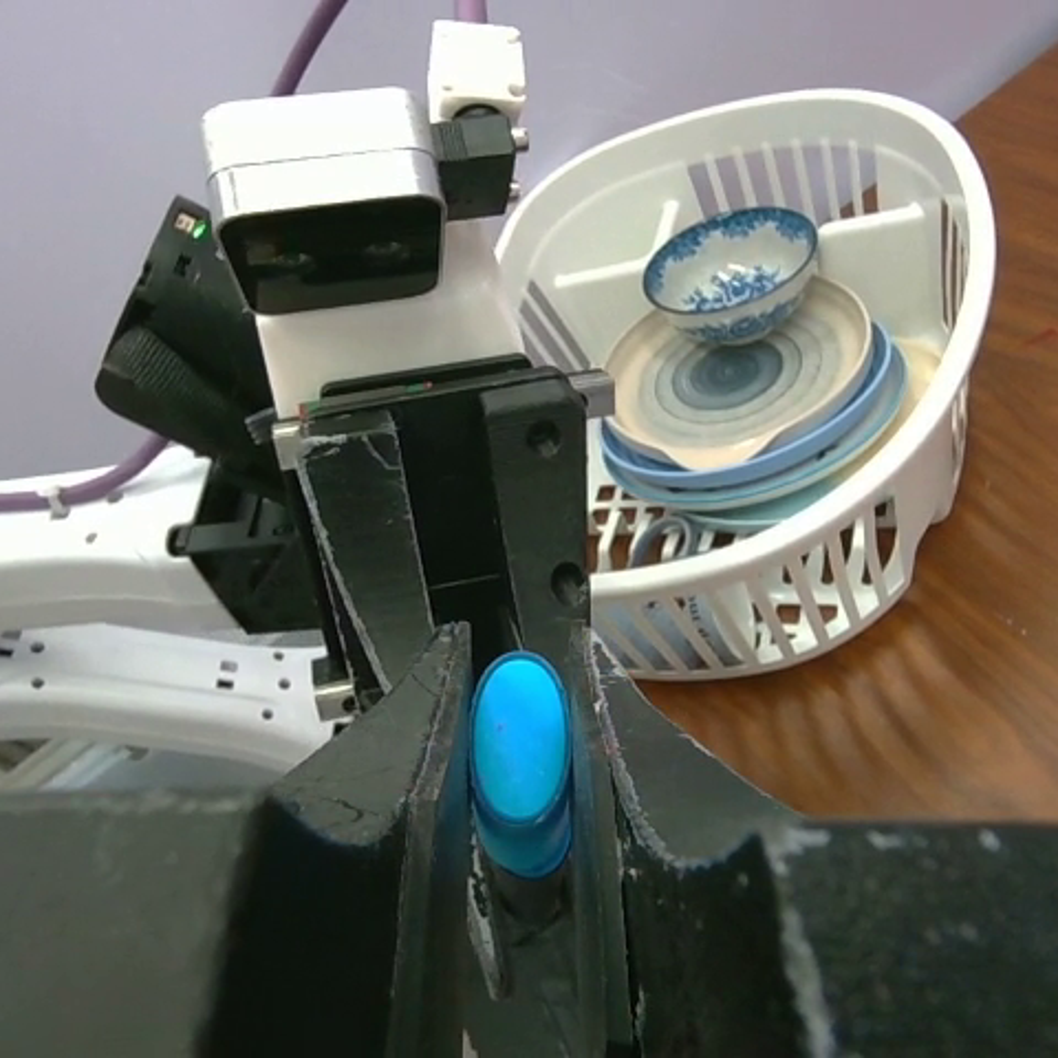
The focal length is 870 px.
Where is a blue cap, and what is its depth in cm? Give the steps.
Position in the image: (519, 704)
Endpoints: (521, 653), (521, 876)
Span in the image = 876 − 653 = 223 px
Actual span ≈ 3.2 cm
Depth = focal length × actual span / span in the image = 870 × 3.2 / 223 = 12.5 cm
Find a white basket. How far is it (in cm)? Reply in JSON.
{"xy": [891, 186], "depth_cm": 56.4}
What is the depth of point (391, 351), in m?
0.196
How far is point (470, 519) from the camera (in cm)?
20.7
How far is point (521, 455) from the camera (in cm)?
18.6
